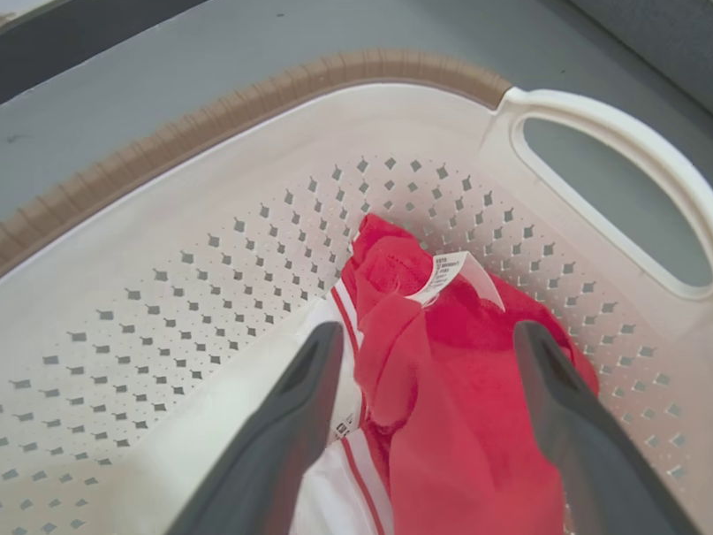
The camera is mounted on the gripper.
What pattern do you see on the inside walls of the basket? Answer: The walls have rows of small, roughly diamond-shaped holes.
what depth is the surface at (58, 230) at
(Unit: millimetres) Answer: approx. 143 millimetres
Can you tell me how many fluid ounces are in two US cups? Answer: There are 16 US fluid ounces in two US cups.
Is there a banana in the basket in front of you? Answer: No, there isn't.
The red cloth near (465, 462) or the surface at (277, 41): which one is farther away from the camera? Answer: the surface at (277, 41)
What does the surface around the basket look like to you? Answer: It is a plain grey surface.
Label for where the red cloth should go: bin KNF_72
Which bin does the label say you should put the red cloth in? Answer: The label says the red cloth should go in bin KNF_72.
